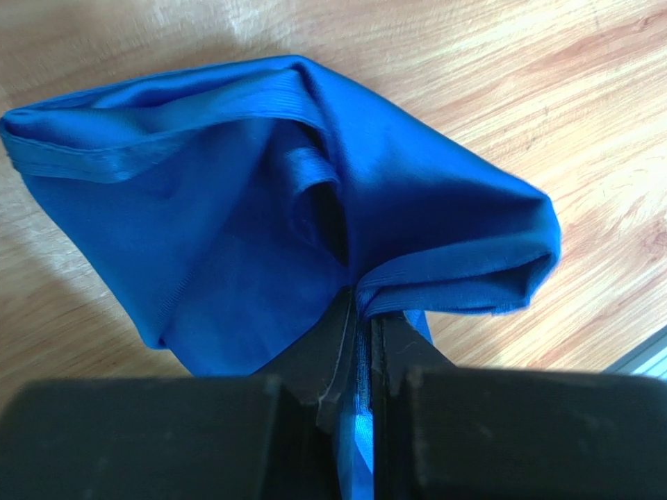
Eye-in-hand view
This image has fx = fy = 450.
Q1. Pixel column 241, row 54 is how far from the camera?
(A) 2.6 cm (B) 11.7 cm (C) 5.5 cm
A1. (B) 11.7 cm

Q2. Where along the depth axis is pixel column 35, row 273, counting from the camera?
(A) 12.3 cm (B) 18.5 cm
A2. (A) 12.3 cm

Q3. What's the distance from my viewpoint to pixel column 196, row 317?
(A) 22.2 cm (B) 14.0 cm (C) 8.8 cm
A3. (B) 14.0 cm

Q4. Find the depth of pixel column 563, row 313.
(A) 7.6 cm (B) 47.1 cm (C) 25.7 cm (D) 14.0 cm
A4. (C) 25.7 cm

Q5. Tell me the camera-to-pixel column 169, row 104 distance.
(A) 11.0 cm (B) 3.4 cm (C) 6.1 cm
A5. (A) 11.0 cm

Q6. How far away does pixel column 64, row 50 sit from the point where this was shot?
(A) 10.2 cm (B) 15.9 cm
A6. (A) 10.2 cm

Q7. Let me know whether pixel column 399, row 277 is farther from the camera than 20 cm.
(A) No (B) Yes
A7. (A) No

